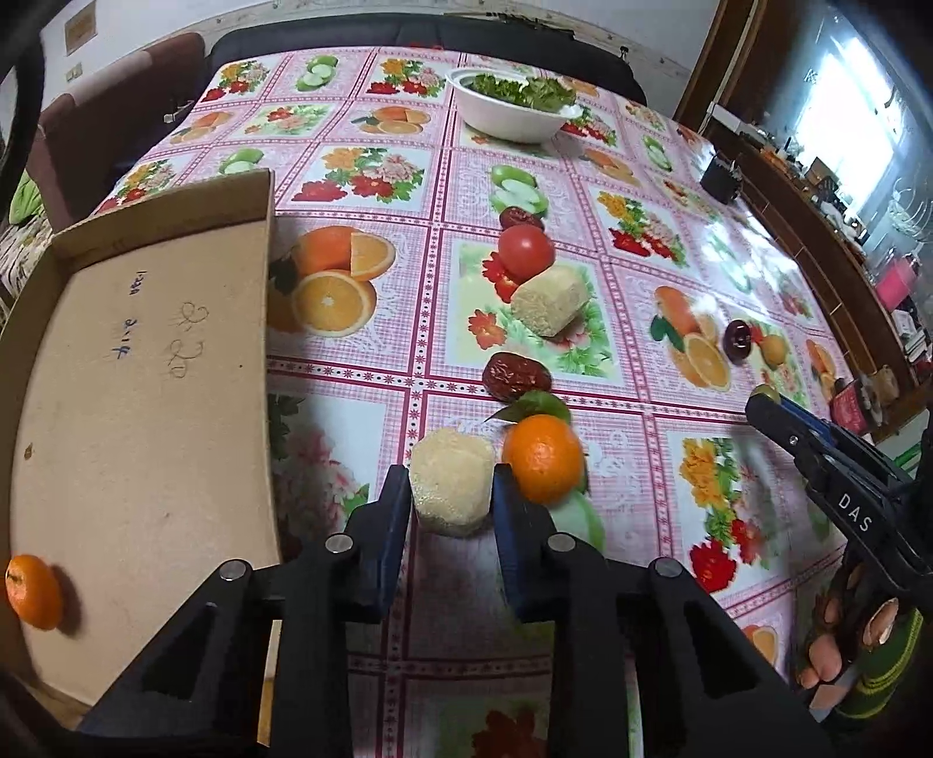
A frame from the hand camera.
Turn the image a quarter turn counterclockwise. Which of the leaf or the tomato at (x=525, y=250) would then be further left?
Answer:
the tomato
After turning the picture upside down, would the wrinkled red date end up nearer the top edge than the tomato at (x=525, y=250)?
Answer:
yes
